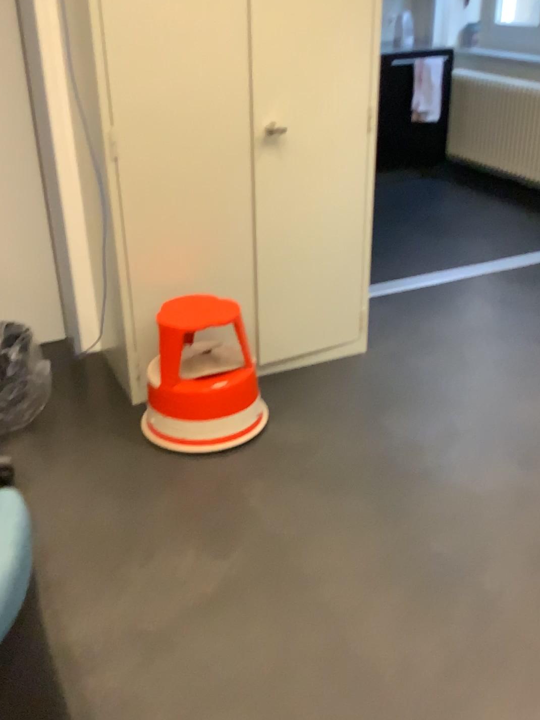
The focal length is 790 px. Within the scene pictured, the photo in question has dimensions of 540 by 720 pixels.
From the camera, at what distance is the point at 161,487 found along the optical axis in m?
2.49

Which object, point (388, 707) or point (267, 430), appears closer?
point (388, 707)

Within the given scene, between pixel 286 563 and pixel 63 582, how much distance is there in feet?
1.94

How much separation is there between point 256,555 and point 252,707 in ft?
1.63

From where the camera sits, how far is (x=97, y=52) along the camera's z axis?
7.82ft

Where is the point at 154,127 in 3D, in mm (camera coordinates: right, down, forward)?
(-375, -753, 2562)

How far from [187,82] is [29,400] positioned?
1221 millimetres

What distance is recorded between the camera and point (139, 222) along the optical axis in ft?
8.81

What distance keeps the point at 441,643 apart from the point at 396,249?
9.15 ft

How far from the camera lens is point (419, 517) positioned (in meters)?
2.32

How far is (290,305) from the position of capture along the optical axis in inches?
120

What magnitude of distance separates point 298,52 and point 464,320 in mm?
1472

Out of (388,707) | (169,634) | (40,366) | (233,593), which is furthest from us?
(40,366)

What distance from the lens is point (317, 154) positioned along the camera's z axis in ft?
9.32

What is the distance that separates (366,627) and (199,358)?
3.61 ft

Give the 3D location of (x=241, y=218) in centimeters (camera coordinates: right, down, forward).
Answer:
(-10, -51, 284)

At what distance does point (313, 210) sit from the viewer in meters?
2.93

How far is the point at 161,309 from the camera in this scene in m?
2.60

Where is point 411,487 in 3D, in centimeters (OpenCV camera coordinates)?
(44, 39, 245)

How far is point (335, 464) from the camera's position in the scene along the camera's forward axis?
257cm

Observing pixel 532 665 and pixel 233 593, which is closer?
pixel 532 665

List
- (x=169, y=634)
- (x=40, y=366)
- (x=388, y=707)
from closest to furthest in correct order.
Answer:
(x=388, y=707)
(x=169, y=634)
(x=40, y=366)
